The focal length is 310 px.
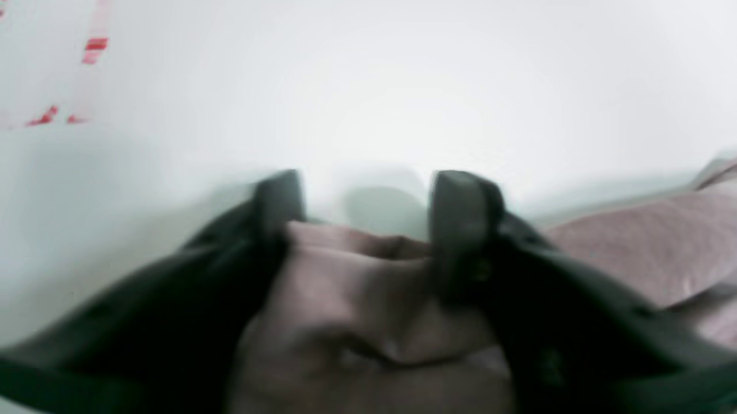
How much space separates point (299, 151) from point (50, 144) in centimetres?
9.7

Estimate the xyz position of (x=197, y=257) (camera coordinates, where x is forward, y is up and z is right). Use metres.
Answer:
(0.069, -0.010, -0.039)

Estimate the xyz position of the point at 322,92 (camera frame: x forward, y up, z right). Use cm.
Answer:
(13.2, 5.0, -2.2)

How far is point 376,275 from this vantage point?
0.10 m

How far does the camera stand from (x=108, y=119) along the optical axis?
0.12 meters

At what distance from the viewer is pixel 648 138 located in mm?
134

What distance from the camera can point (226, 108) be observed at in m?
0.13

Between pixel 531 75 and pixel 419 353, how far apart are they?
0.13 metres

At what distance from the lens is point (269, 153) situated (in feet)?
0.40

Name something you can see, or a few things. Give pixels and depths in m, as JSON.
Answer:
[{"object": "red tape", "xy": [91, 46], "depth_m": 0.135}]

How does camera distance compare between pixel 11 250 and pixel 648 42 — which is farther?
pixel 648 42

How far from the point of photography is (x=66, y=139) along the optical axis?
0.12 meters

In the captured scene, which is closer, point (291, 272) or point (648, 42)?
point (291, 272)

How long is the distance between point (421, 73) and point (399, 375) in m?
0.12

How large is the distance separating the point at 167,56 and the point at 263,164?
0.07 m

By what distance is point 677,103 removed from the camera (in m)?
0.14

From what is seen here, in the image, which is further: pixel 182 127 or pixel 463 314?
pixel 182 127

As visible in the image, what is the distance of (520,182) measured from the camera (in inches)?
4.91
